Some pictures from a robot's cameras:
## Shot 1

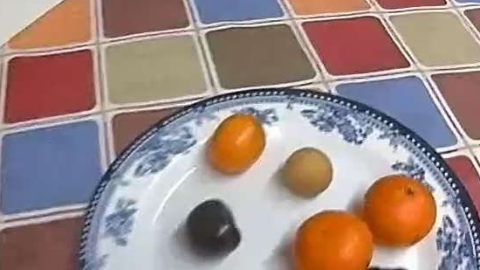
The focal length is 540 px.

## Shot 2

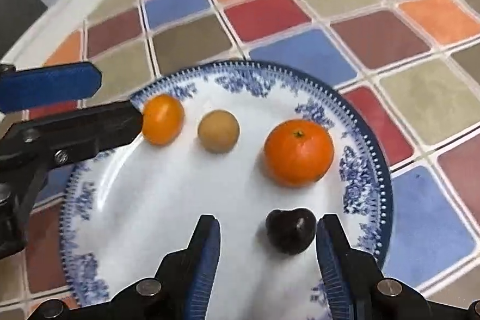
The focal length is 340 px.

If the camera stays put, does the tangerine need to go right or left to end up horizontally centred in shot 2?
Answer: right
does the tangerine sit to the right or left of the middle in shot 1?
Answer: right
